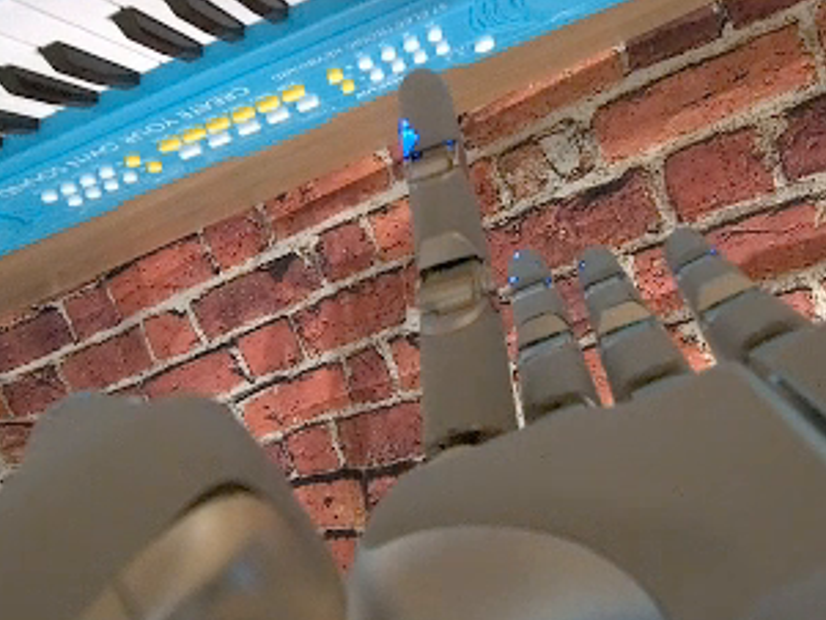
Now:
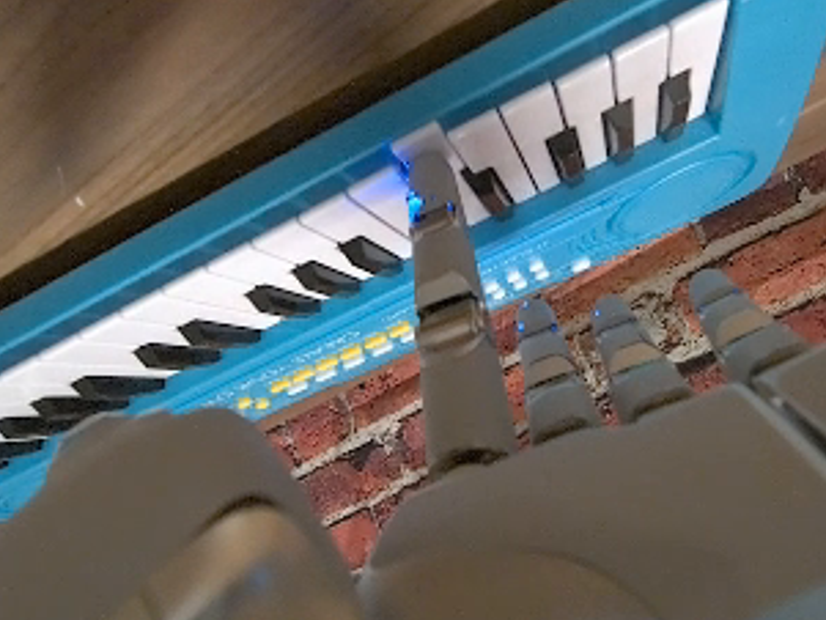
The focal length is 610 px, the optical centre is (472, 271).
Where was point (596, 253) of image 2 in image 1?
[500, 33]
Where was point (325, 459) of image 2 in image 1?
[244, 269]
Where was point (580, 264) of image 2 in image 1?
[483, 44]
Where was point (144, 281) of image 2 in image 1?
out of view
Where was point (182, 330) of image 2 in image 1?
[44, 54]
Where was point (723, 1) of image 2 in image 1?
out of view
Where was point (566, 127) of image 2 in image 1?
out of view
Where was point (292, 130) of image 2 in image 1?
out of view
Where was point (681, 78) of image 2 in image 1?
out of view
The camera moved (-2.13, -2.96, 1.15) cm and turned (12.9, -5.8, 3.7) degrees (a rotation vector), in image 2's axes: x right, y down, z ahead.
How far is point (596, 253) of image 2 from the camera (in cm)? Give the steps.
Same point in image 1: (500, 33)
Lens distortion: small, but non-square pixels can throw off triangulation
Estimated depth ≈ 28.2 cm
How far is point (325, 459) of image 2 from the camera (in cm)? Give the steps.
Same point in image 1: (244, 269)
Lens distortion: small, but non-square pixels can throw off triangulation
Estimated depth ≈ 79.7 cm
